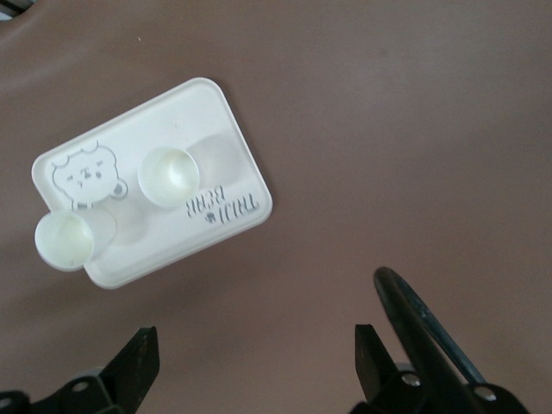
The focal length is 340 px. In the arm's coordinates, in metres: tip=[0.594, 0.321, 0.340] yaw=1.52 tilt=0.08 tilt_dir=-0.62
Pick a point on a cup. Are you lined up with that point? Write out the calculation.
Cup: pixel (70, 237)
Where the gripper would land: (278, 206)
Error right in the picture ≈ -0.263 m
Error up in the picture ≈ -0.021 m
Picture right, in the arm's axes = (cos(yaw), sin(yaw)) = (cos(1.52), sin(1.52)) = (0.051, 0.999)
Picture up, in the arm's axes = (-sin(yaw), cos(yaw)) = (-0.999, 0.051)
Move = error right * picture right + error up * picture up = -0.263 * (0.051, 0.999) + (-0.021) * (-0.999, 0.051) = (0.008, -0.264) m
Target = tip + move = (0.594, 0.321) + (0.008, -0.264) = (0.602, 0.057) m
Length of the move = sqrt(0.008^2 + (-0.264)^2) = 0.264 m
Lined up (within 0.02 m)? 0.264 >= 0.02, so no
